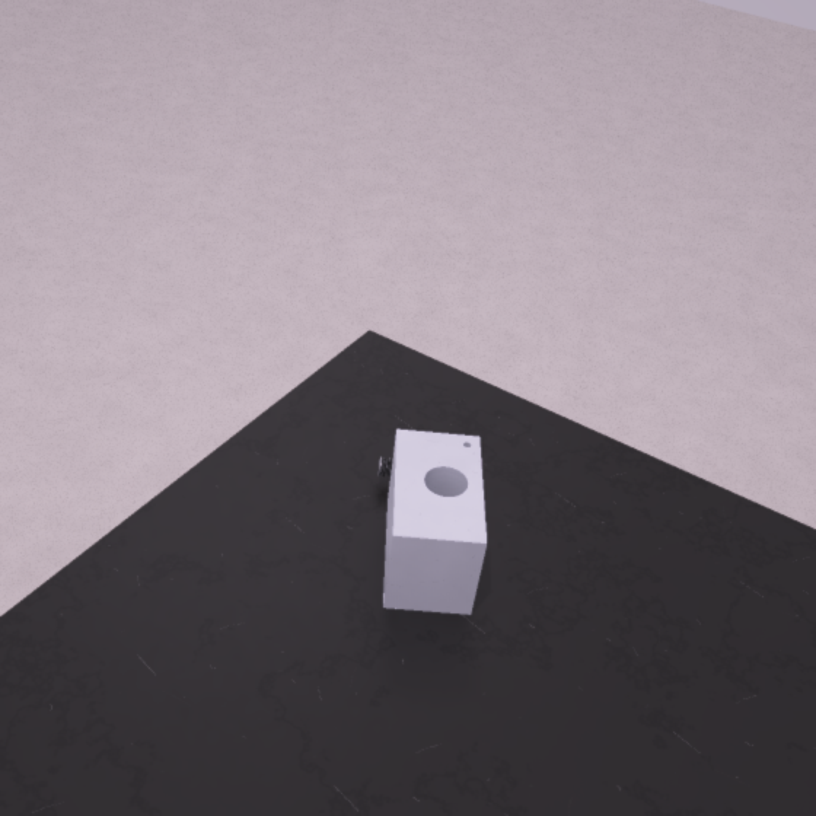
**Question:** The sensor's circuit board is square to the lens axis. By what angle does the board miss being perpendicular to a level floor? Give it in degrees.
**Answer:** 39

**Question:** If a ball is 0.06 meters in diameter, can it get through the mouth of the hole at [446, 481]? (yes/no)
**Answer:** No

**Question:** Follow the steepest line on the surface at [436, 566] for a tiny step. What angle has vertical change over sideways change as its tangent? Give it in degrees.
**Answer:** 90

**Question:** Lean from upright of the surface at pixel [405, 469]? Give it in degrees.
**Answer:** 90

